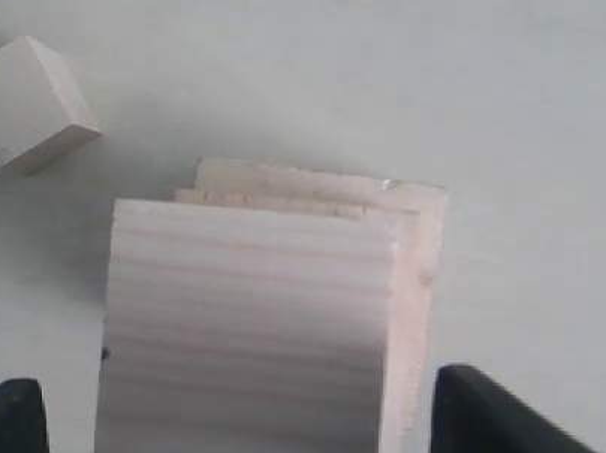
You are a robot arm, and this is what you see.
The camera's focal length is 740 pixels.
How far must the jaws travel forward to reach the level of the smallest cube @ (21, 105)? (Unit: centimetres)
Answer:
19.1 centimetres.
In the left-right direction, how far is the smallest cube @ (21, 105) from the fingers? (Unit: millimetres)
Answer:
81 millimetres to the left.
